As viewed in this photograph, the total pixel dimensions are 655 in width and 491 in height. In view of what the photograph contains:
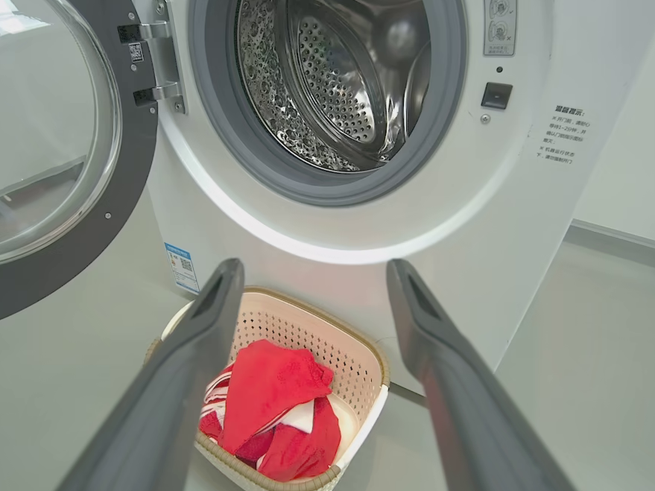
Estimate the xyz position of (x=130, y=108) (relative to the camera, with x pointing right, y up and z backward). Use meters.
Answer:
(-0.230, 0.160, -0.406)

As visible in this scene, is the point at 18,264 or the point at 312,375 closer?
the point at 18,264

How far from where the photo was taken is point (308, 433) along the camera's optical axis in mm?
462

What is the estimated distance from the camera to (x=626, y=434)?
0.560 meters

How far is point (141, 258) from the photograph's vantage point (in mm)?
806

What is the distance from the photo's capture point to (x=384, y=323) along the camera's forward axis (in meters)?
0.499

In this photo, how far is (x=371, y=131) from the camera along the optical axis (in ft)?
2.386

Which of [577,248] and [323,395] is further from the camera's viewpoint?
[577,248]

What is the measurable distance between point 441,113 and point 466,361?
0.310 meters

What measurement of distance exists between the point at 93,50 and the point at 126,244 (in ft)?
1.912

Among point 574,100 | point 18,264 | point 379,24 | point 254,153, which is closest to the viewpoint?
point 574,100

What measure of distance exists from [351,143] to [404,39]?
21.2 cm

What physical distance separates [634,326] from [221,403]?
77.6 centimetres

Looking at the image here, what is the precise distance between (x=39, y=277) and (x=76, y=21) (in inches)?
10.55

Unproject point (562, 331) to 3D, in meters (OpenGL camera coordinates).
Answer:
(0.438, -0.160, -0.717)

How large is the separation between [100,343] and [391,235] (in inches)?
21.03

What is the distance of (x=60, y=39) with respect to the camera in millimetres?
324

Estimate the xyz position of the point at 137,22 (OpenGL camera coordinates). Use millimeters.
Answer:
(-210, 247, -380)

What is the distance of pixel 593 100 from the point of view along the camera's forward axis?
27.8 centimetres

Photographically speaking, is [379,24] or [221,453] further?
[379,24]

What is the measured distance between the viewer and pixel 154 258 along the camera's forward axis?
80.8 centimetres

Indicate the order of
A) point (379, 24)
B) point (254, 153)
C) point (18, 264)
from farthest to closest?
point (379, 24)
point (254, 153)
point (18, 264)

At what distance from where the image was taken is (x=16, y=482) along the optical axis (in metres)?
0.430
